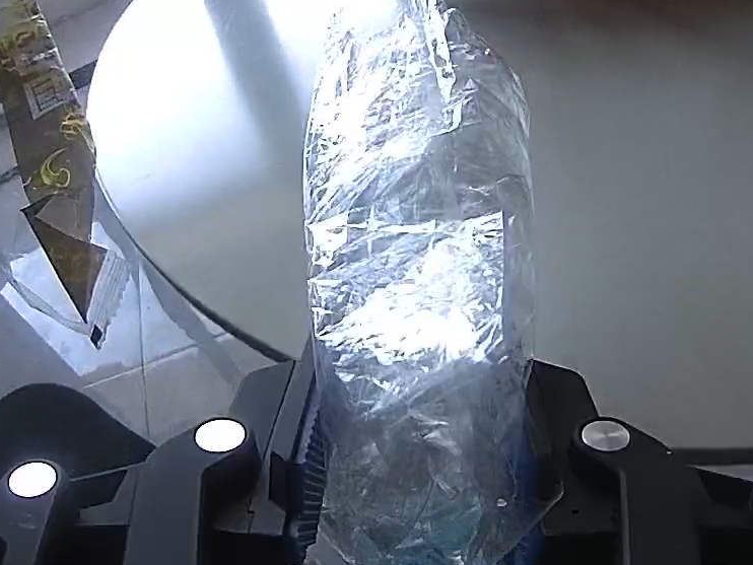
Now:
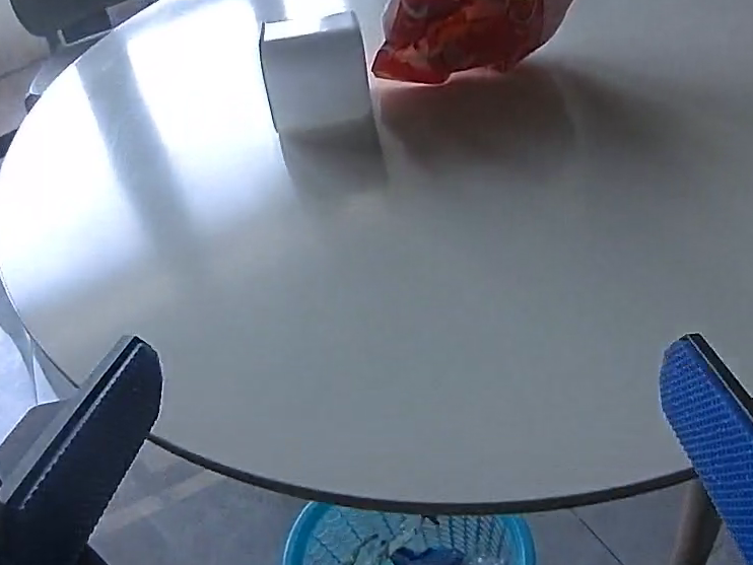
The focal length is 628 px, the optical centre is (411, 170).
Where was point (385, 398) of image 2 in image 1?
[569, 308]
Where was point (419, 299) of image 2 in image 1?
[610, 185]
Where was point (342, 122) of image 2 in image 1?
out of view
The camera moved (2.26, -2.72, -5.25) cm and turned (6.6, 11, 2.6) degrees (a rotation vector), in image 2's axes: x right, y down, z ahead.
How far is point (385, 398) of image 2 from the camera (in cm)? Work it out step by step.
In image 1: (569, 308)
Lens distortion: too large to triangulate
Depth ≈ 21.4 cm
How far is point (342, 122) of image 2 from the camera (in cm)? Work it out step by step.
In image 1: out of view, so can't triangulate
Depth ≈ 36.3 cm
